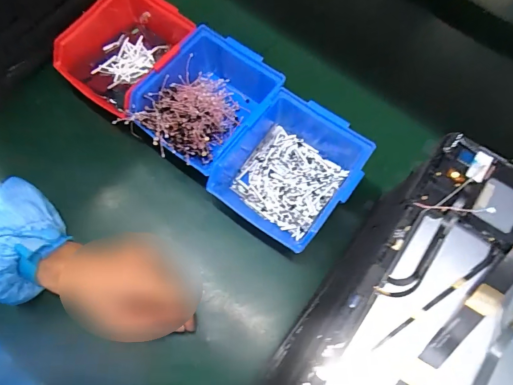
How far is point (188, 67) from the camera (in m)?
0.37
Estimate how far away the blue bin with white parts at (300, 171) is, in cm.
37.9
